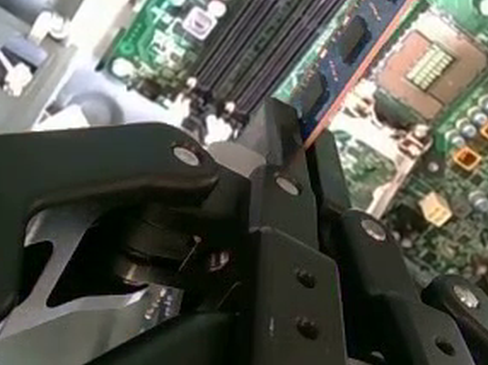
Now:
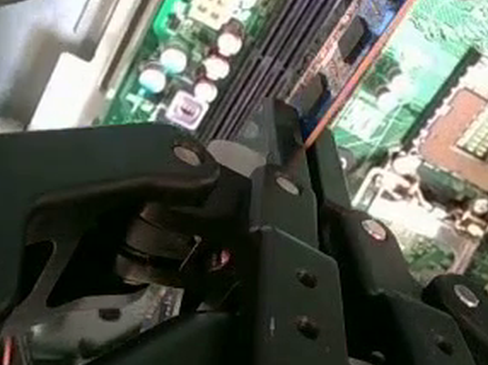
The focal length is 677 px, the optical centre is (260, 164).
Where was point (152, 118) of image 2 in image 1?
[170, 28]
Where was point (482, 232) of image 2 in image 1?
[419, 152]
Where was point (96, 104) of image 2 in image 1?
[125, 15]
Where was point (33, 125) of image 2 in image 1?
[73, 24]
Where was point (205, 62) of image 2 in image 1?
out of view
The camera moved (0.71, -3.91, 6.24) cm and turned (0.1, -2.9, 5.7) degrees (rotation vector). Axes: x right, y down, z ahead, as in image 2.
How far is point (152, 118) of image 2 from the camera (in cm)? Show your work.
Same point in image 1: (170, 28)
Lens distortion: small
Without the rotation = (170, 28) rotated by (-0.1, 2.9, -5.7) degrees = (192, 38)
Parallax in y = 38 − 118 = -80 px
Pixels from centre = 38 − 164 = -126 px
Depth = (focal length × move down − pixels from centre × move ahead) / parallax = (677 × (-3.91) − (-126) × 6.24) / (-80) = (-2647.07 − (-786.24)) / (-80) = -1860.83 / (-80) = 23.3 cm
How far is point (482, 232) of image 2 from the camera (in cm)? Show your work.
Same point in image 1: (419, 152)
Lens distortion: small
Without the rotation = (419, 152) rotated by (-0.1, 2.9, -5.7) degrees = (454, 135)
Parallax in y = 135 − 232 = -97 px
Pixels from centre = 135 − 164 = -29 px
Depth = (focal length × move down − pixels from centre × move ahead) / parallax = (677 × (-3.91) − (-29) × 6.24) / (-97) = (-2647.07 − (-180.96)) / (-97) = -2466.11 / (-97) = 25.4 cm
